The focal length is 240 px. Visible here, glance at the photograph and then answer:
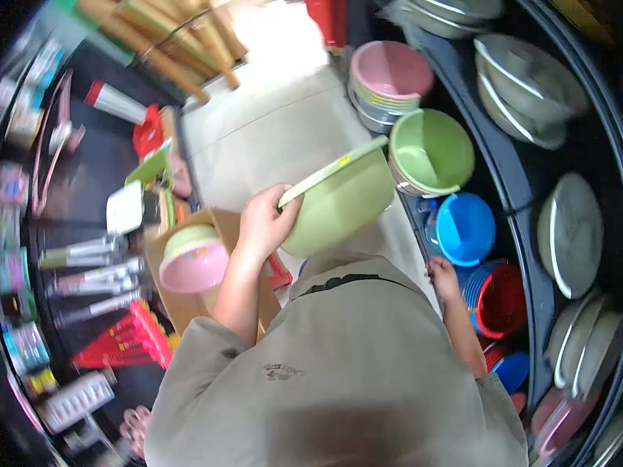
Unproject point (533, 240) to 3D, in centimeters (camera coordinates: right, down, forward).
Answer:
(60.2, 1.8, 44.7)

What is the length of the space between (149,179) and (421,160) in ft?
5.944

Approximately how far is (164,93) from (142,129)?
0.489 metres

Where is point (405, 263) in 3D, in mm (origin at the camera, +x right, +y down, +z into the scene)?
(568, 183, 1366)

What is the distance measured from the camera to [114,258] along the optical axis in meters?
0.865

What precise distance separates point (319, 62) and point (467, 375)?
1.920 metres

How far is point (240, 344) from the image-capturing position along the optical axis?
0.344m

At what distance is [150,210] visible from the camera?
1196mm

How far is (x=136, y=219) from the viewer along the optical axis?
0.963m

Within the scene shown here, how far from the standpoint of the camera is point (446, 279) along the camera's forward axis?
52.2cm

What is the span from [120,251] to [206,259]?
1.531 ft

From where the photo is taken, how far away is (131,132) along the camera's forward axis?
151.8 centimetres

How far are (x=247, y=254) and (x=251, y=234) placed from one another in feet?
0.097

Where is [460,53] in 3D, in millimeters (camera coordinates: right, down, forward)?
(399, -505, 425)

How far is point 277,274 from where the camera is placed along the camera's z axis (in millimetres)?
1441

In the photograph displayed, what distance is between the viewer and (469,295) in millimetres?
879

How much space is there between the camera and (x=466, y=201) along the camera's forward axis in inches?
41.97

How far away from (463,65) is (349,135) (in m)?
1.006
